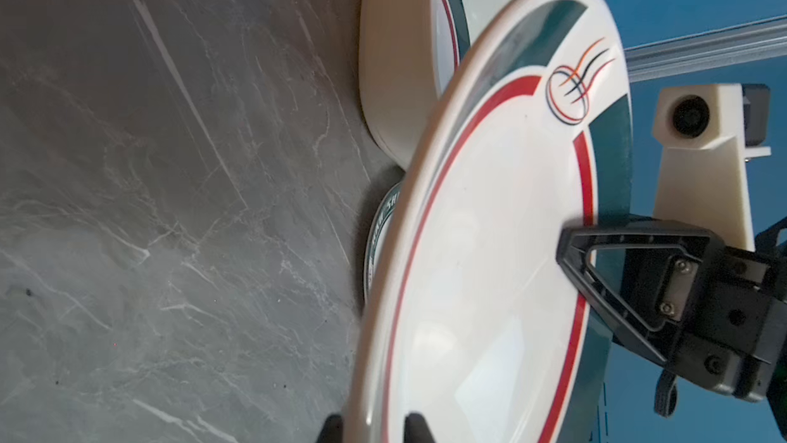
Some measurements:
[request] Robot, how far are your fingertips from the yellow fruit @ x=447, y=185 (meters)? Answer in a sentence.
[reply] I'd need a view that shows the yellow fruit, and this one doesn't.
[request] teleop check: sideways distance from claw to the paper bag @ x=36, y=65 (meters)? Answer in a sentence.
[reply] The camera can't see the paper bag from here.
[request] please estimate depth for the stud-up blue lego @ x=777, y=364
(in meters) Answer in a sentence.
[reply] I don't see any stud-up blue lego in this image.
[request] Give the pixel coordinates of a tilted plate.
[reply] x=494, y=284
